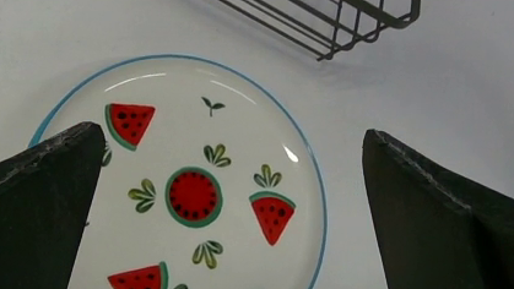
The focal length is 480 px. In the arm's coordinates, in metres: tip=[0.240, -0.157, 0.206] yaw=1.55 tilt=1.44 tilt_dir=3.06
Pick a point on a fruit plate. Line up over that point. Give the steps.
Fruit plate: pixel (194, 196)
Where the gripper would land: (100, 249)
Offset right in the picture ~ 0.059 m
Offset up in the picture ~ 0.043 m
Picture right, in the arm's axes = (cos(yaw), sin(yaw)) = (cos(1.55), sin(1.55)) = (0.021, 1.000)
Picture up, in the arm's axes = (-sin(yaw), cos(yaw)) = (-1.000, 0.021)
Move = offset right * picture right + offset up * picture up = 0.059 * (0.021, 1.000) + 0.043 * (-1.000, 0.021) = (-0.042, 0.060) m
Target = tip + move = (0.240, -0.157) + (-0.042, 0.060) = (0.198, -0.097) m
Distance to move = sqrt((-0.042)**2 + 0.060**2) = 0.073 m
Lined up already (within 0.02 m)? 0.073 >= 0.02, so no
